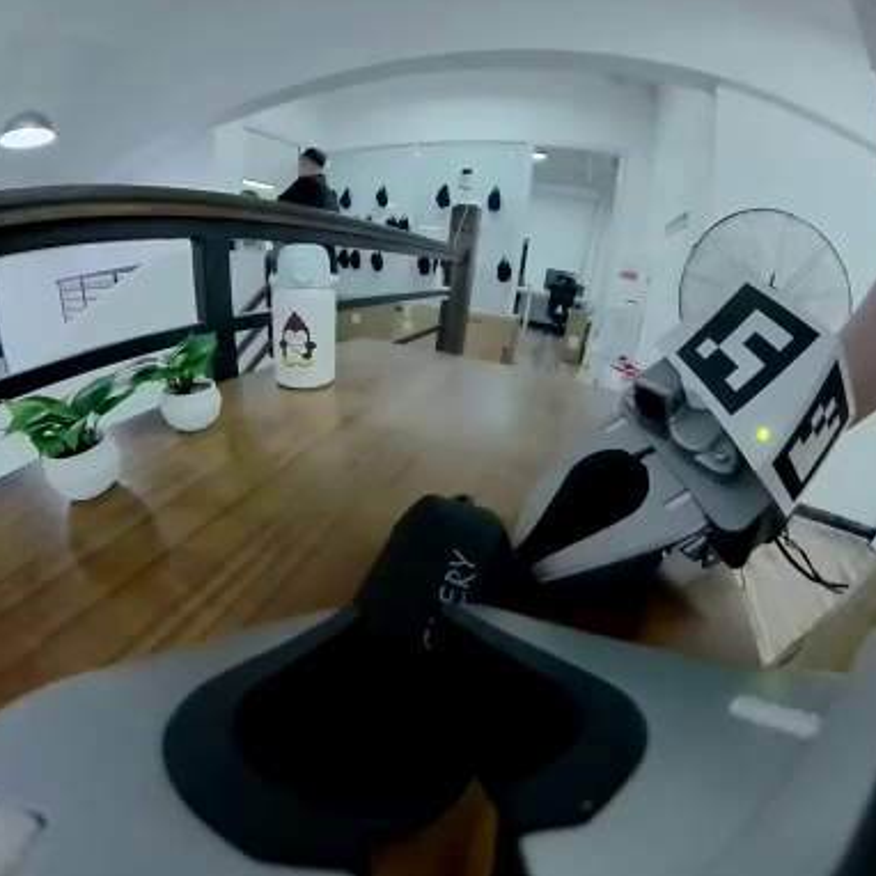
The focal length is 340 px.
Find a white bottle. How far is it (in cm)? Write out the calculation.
Position in the image: (306, 303)
Edge pixels: (303, 244), (303, 386)
Apparent span = 386 - 244 = 142 px
True span: about 17.8 cm
Depth = focal length * true span / apparent span = 340 * 17.8 / 142 = 42.6 cm
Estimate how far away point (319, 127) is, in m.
3.152
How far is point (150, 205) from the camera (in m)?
0.366
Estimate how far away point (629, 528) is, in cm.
15.0
